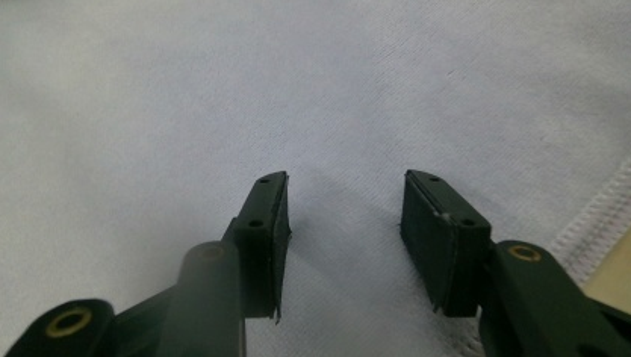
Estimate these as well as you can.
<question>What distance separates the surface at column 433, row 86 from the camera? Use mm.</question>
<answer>146 millimeters</answer>
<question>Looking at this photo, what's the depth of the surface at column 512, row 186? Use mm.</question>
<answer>124 millimeters</answer>
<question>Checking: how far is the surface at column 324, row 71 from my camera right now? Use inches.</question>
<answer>6.4 inches</answer>
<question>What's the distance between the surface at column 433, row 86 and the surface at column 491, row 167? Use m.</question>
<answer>0.044 meters</answer>
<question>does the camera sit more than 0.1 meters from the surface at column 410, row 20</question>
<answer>Yes</answer>
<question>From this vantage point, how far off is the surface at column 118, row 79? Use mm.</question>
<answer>194 millimeters</answer>
